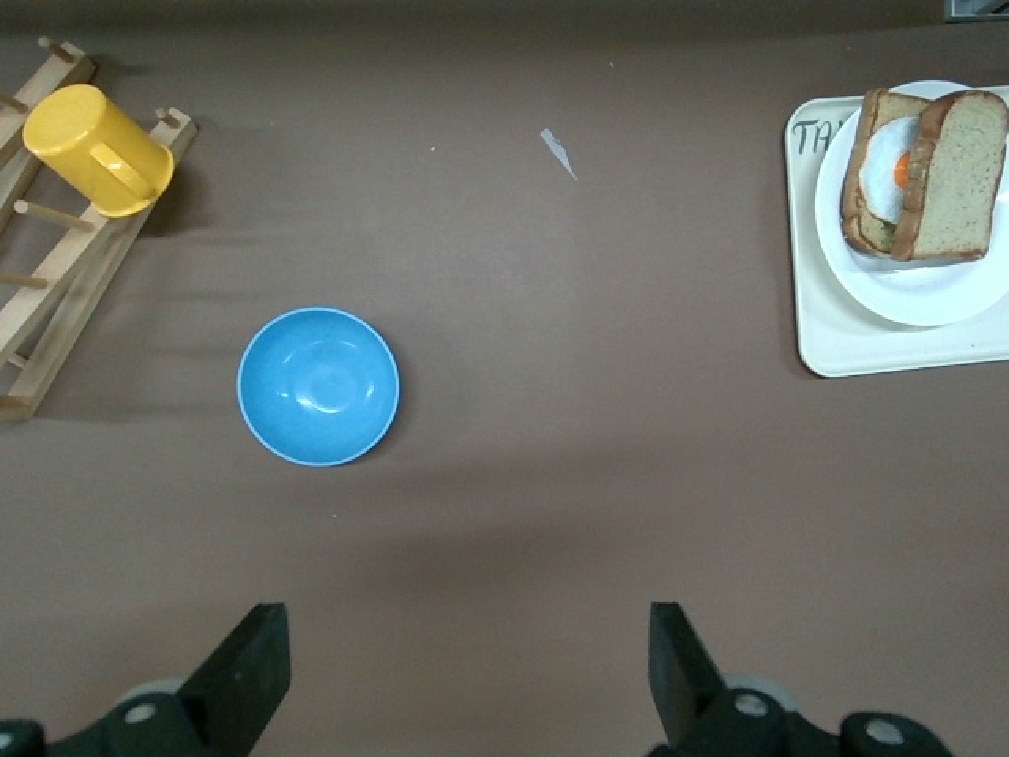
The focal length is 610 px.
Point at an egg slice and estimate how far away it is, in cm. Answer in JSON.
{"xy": [885, 169], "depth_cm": 54.1}
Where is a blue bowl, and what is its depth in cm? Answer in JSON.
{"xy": [317, 371], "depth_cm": 55.0}
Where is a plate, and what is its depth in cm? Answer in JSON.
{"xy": [912, 292], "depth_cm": 59.3}
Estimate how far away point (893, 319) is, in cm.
58.4
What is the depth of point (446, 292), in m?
0.563
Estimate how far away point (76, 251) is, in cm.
49.4
